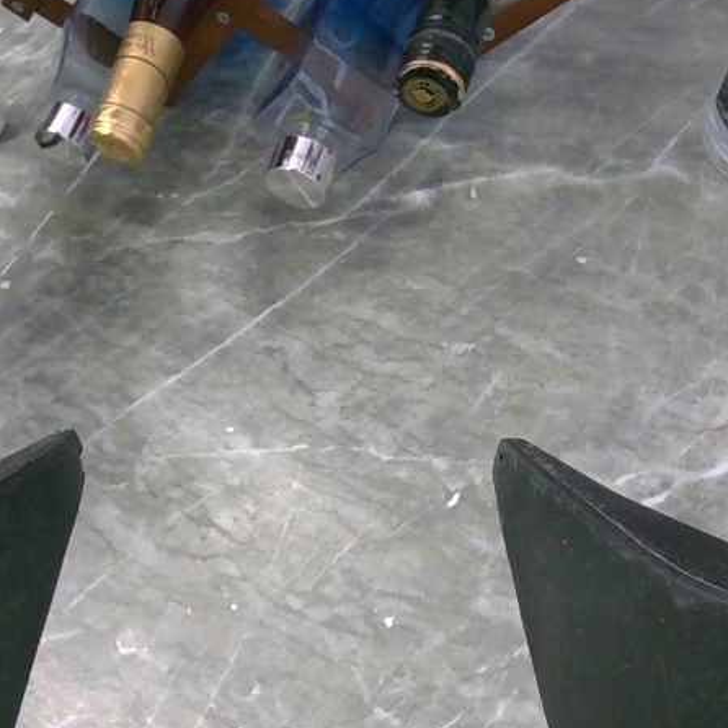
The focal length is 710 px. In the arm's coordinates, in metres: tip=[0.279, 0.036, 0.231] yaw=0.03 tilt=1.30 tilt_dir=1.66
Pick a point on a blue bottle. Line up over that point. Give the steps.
Blue bottle: at (330, 106)
Going straight down, the gripper lands at: (401, 585)
Offset right in the picture ≈ -0.013 m
Offset up in the picture ≈ 0.224 m
Picture right, in the arm's axes = (cos(yaw), sin(yaw)) = (cos(0.03), sin(0.03)) = (1.000, 0.030)
Picture up, in the arm's axes = (-sin(yaw), cos(yaw)) = (-0.030, 1.000)
Move = offset right × picture right + offset up × picture up = -0.013 × (1.000, 0.030) + 0.224 × (-0.030, 1.000) = (-0.020, 0.224) m
Target = tip + move = (0.279, 0.036) + (-0.020, 0.224) = (0.259, 0.260) m
Distance to move = √((-0.020)² + 0.224²) = 0.225 m
Lined up before the move (within 0.02 m)? 0.225 ≥ 0.02, so no
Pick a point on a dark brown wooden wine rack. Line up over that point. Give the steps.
Dark brown wooden wine rack: at (239, 12)
Going straight down, the gripper lands at: (401, 585)
Offset right in the picture ≈ -0.067 m
Offset up in the picture ≈ 0.310 m
Picture right, in the arm's axes = (cos(yaw), sin(yaw)) = (cos(0.03), sin(0.03)) = (1.000, 0.030)
Picture up, in the arm's axes = (-sin(yaw), cos(yaw)) = (-0.030, 1.000)
Move = offset right × picture right + offset up × picture up = -0.067 × (1.000, 0.030) + 0.310 × (-0.030, 1.000) = (-0.076, 0.308) m
Target = tip + move = (0.279, 0.036) + (-0.076, 0.308) = (0.203, 0.344) m
Distance to move = √((-0.076)² + 0.308²) = 0.317 m
Lined up before the move (within 0.02 m)? 0.317 ≥ 0.02, so no
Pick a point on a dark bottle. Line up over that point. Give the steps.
Dark bottle: at (118, 146)
Going straight down, the gripper lands at: (401, 585)
Offset right in the picture ≈ -0.112 m
Offset up in the picture ≈ 0.192 m
Picture right, in the arm's axes = (cos(yaw), sin(yaw)) = (cos(0.03), sin(0.03)) = (1.000, 0.030)
Picture up, in the arm's axes = (-sin(yaw), cos(yaw)) = (-0.030, 1.000)
Move = offset right × picture right + offset up × picture up = -0.112 × (1.000, 0.030) + 0.192 × (-0.030, 1.000) = (-0.118, 0.189) m
Target = tip + move = (0.279, 0.036) + (-0.118, 0.189) = (0.161, 0.225) m
Distance to move = √((-0.118)² + 0.189²) = 0.223 m
Lined up before the move (within 0.02 m)? 0.223 ≥ 0.02, so no
